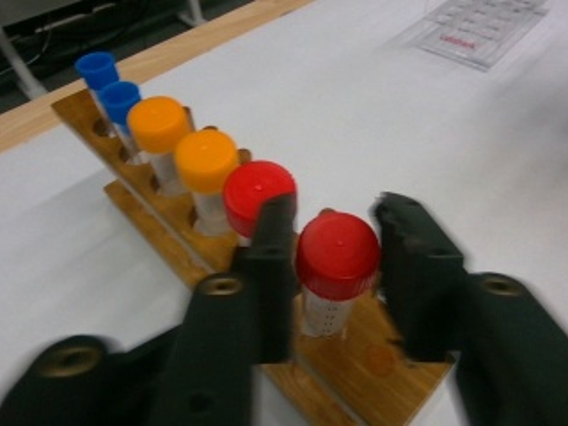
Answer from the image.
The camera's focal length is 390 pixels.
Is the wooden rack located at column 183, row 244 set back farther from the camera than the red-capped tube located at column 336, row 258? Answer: yes
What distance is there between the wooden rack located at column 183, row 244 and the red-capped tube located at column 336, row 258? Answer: roughly 3.7 inches
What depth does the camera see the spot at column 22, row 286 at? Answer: 9.9 inches.
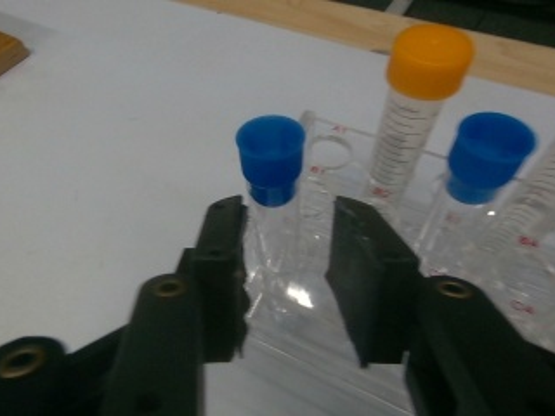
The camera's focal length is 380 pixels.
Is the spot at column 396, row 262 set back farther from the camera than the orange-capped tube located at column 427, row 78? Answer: no
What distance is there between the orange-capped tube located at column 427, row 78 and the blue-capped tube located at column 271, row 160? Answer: roughly 2.1 inches
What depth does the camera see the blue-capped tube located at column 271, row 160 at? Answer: 3.0 inches.
